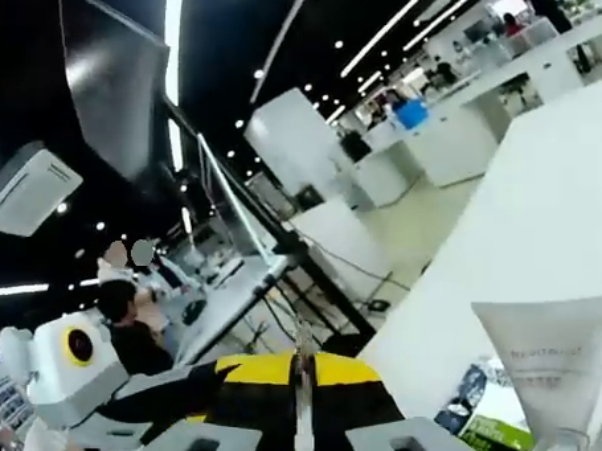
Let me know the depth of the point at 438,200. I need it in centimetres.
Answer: 264 centimetres
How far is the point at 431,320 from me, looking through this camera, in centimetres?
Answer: 35 centimetres
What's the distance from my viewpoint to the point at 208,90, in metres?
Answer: 3.42 metres
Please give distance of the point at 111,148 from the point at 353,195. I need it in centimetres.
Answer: 389 centimetres
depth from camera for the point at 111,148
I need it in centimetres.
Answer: 67 centimetres
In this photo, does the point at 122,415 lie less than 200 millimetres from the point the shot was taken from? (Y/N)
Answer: Y
